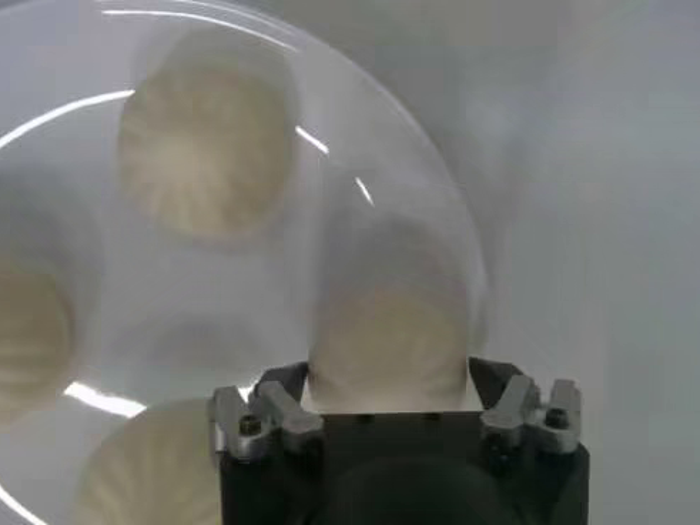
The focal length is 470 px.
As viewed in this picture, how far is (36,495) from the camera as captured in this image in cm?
23.7

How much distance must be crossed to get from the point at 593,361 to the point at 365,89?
201 millimetres

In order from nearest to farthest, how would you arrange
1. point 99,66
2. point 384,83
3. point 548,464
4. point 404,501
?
point 404,501 → point 548,464 → point 99,66 → point 384,83

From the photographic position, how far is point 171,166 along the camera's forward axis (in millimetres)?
220

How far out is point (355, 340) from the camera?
0.756 ft

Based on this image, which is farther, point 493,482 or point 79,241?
point 79,241

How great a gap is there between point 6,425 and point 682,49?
425mm

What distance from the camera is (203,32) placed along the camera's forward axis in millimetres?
230

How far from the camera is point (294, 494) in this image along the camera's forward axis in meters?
0.135

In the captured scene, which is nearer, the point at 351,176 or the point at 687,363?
the point at 351,176

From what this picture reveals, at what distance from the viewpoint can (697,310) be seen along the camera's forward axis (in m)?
0.275

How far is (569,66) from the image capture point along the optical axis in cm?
27.2

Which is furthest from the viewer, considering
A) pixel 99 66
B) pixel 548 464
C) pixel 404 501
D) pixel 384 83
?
pixel 384 83

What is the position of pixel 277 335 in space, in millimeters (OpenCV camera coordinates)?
(-37, 38, 246)

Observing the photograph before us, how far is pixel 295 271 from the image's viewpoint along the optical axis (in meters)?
0.246

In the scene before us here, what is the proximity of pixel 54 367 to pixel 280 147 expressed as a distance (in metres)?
0.149

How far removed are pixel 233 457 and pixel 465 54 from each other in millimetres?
239

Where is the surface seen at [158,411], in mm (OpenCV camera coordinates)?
(-98, 76, 245)

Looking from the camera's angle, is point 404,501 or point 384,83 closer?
point 404,501

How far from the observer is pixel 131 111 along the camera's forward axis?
0.716 feet

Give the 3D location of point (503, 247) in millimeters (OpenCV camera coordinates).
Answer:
(88, -9, 265)

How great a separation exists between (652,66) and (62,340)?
1.188ft

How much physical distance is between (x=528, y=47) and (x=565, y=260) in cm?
12.7
